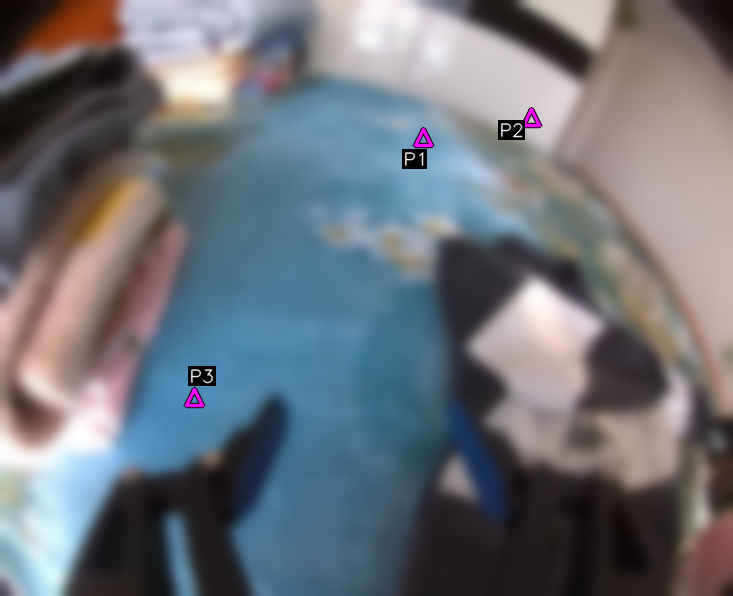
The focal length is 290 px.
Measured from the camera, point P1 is 67.9 centimetres away.
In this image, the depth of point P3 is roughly 18.4 centimetres.
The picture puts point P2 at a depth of 130.3 centimetres.
